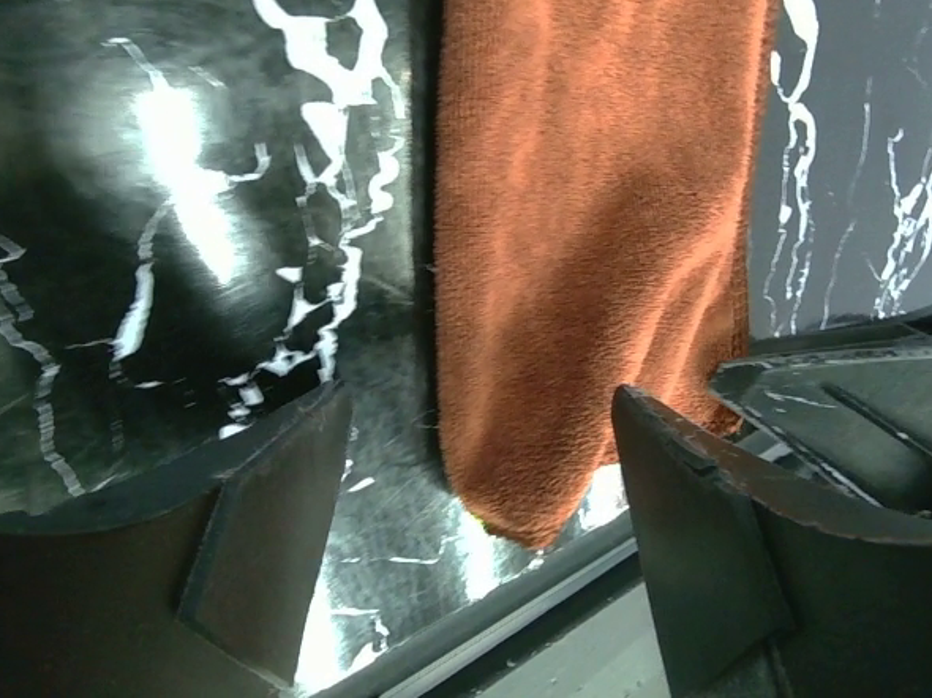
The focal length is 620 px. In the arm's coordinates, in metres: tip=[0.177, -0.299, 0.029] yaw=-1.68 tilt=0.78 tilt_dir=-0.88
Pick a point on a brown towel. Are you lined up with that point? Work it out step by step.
Brown towel: pixel (604, 59)
Where the gripper would land, going straight down: (445, 382)
Offset right in the image ≈ 0.048 m
Offset up in the image ≈ 0.081 m
Image right, in the arm's axes = (cos(yaw), sin(yaw)) = (cos(-1.68), sin(-1.68)) = (-0.109, -0.994)
Image up, in the arm's axes = (-sin(yaw), cos(yaw)) = (0.994, -0.109)
Move = offset right * image right + offset up * image up = 0.048 * (-0.109, -0.994) + 0.081 * (0.994, -0.109) = (0.075, -0.057) m
Goal = tip + move = (0.177, -0.299) + (0.075, -0.057) = (0.252, -0.356) m
Distance to move = sqrt(0.075^2 + (-0.057)^2) = 0.094 m
Lined up (within 0.02 m)? 0.094 >= 0.02, so no
